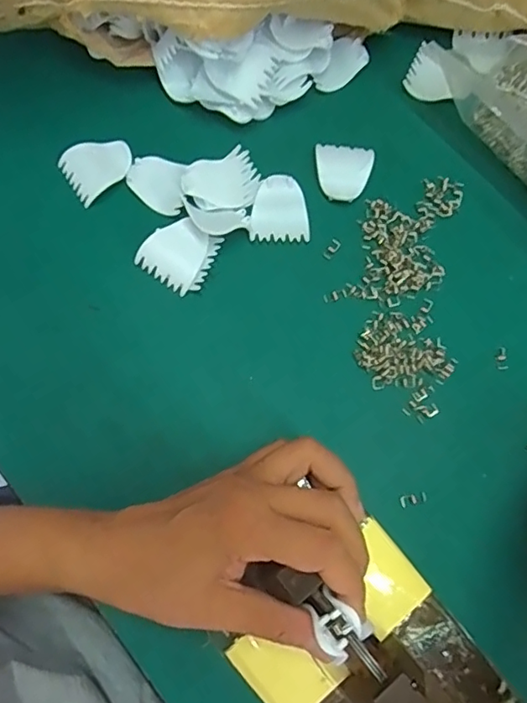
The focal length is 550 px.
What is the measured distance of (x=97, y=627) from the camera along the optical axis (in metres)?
0.386

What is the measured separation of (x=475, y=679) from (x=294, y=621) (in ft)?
0.385

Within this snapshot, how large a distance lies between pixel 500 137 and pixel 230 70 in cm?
19.0

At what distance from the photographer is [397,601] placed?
0.304 metres

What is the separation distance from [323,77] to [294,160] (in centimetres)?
7.0

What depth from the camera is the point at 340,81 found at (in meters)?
0.396

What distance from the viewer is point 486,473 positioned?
333 millimetres

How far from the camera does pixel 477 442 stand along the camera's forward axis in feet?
1.112

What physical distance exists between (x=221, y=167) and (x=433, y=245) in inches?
5.96

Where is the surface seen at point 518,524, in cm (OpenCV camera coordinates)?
(15.0, 10.2, 32.6)

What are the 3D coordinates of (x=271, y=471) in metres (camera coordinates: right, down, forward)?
(0.004, 0.063, 0.292)

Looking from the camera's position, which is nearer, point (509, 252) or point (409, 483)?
point (409, 483)

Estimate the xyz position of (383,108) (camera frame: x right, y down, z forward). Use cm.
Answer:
(8.5, -17.3, 39.3)

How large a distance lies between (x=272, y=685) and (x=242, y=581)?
0.071 m

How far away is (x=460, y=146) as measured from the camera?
1.278 ft

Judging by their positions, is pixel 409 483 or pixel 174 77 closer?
pixel 409 483

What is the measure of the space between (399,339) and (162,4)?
0.246m

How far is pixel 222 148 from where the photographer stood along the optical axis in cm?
37.7

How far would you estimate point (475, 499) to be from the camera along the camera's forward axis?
0.329 meters

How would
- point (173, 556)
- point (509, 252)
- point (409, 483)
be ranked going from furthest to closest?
point (509, 252)
point (409, 483)
point (173, 556)

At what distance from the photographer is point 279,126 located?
386 mm

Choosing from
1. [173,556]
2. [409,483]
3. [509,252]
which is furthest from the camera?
[509,252]
